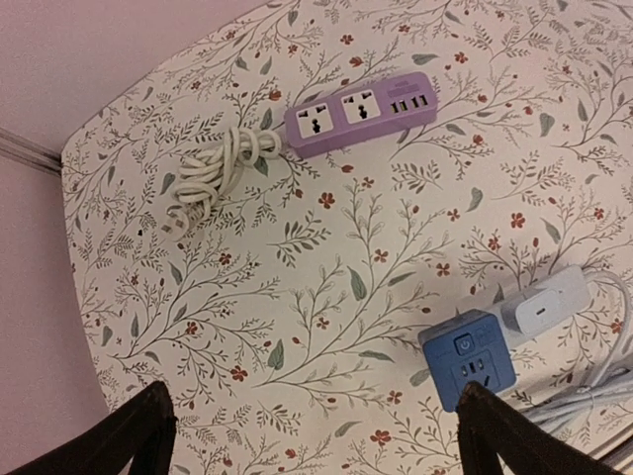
forward gap from the gripper tips along the gripper's axis to the grey-blue charger plug (cm) ... 9.6
